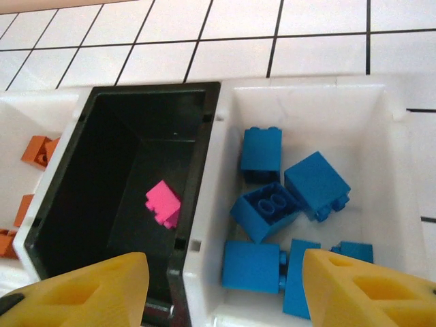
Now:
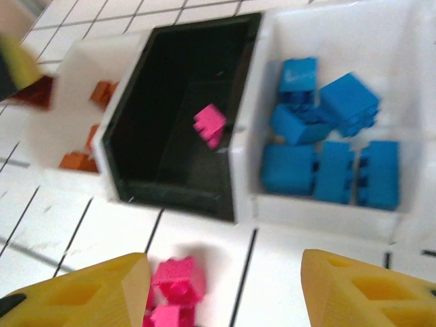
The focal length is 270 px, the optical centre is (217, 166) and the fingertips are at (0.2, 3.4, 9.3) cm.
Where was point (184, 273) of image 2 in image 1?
out of view
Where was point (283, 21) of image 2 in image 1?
[243, 94]
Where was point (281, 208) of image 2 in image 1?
out of view
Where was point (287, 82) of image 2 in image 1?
[250, 157]
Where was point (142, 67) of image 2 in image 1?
[78, 141]
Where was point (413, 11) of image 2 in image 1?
[380, 103]
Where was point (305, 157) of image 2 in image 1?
[272, 258]
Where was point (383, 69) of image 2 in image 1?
[351, 145]
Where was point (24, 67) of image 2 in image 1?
out of view
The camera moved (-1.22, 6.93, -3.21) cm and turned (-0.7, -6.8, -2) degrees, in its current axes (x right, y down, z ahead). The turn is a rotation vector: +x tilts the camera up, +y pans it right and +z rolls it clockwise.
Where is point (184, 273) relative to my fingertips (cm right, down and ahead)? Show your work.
Match in image 1: out of view, so can't triangulate
Estimated depth ≈ 20.4 cm
Right of the camera ≈ -2.6 cm
Down from the camera ≈ 8.2 cm
From the fingertips = (right, down, depth) - fingertips = (-2.6, 8.2, 20.4) - (0.2, 3.4, 9.3) = (-2.8, 4.8, 11.1) cm
Is that point where the fingertips would close? no
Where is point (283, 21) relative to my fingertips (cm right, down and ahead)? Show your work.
Match in image 1: (243, 94)
Lens distortion: small
With the camera's turn undone = (243, 94) rotated by (0.7, 6.8, 2) degrees = (279, 91)
Parallax in y = 91 - 21 = 70 px
Pixels from centre = 91 - 166 = -75 px
Depth = (focal length × move down - pixels from centre × move ahead) / parallax = (270 × 6.93 - (-75) × (-3.21)) / 70 = (1871.1 - 240.75) / 70 = 1630.35 / 70 = 23.3 cm
Right of the camera = (x - centre x) × depth / focal length = (283 - 217) × 23.3 / 270 = 5.7 cm
Down from the camera = (y - centre y) × depth / focal length = (21 - 166) × 23.3 / 270 = -12.5 cm
From the fingertips = (right, down, depth) - fingertips = (5.7, -12.5, 23.3) - (0.2, 3.4, 9.3) = (5.5, -15.9, 14.0) cm
Is that point where the fingertips would close? no
